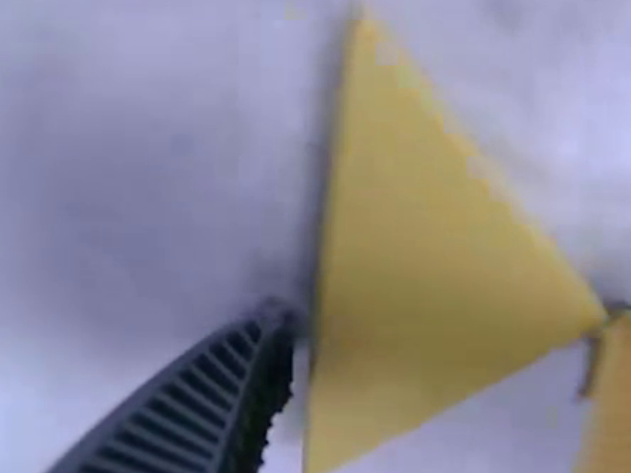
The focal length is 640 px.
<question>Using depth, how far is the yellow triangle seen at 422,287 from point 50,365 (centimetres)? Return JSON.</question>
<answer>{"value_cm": 7.2}</answer>
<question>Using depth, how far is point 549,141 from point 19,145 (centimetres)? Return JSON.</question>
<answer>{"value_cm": 7.3}</answer>
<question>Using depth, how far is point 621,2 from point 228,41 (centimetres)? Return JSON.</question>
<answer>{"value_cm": 4.7}</answer>
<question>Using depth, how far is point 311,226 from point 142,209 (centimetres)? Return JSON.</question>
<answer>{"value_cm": 2.6}</answer>
